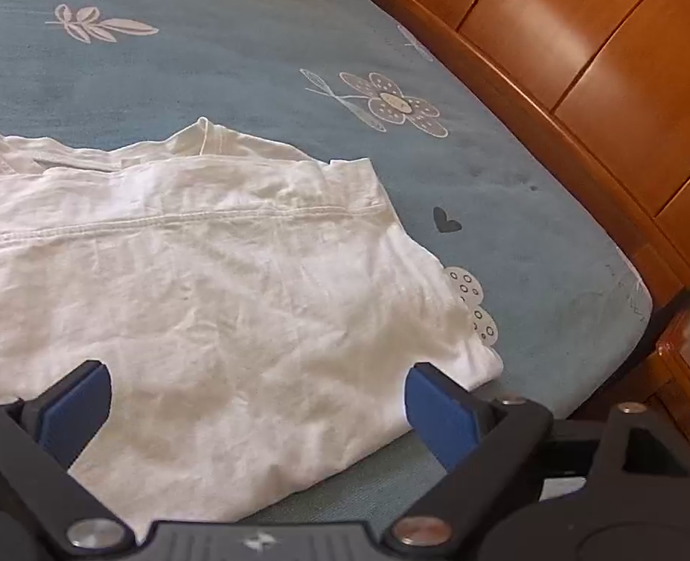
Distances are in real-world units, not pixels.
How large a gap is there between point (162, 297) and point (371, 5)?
96.6cm

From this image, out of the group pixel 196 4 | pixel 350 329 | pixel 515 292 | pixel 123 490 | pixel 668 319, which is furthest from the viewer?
pixel 668 319

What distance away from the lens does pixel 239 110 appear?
493 mm

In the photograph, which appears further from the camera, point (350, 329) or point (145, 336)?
point (350, 329)

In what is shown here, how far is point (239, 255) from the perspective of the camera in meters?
0.348

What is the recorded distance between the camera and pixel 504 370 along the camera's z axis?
0.453m

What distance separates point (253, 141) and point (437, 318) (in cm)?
20.7

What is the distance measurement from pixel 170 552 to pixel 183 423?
21.7cm

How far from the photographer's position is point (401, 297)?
40.9 centimetres

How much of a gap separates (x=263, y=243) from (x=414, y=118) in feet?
1.375

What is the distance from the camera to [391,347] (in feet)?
1.232

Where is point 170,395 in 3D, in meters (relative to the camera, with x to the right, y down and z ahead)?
(-0.085, 0.058, 0.260)

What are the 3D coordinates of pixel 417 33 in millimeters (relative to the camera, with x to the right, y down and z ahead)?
(158, -487, 1026)

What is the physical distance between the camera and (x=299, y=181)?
17.18 inches

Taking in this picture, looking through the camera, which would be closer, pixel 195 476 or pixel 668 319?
pixel 195 476

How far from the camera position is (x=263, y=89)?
1.799ft

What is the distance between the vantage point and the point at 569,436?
92 millimetres

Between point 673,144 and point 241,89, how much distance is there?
67.9 cm

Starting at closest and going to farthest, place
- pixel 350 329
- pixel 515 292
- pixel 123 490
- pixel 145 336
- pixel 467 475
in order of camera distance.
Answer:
1. pixel 467 475
2. pixel 123 490
3. pixel 145 336
4. pixel 350 329
5. pixel 515 292

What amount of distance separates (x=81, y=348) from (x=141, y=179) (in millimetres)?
141

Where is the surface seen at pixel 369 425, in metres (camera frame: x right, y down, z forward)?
(0.016, 0.087, 0.328)

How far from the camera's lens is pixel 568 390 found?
1.608 ft
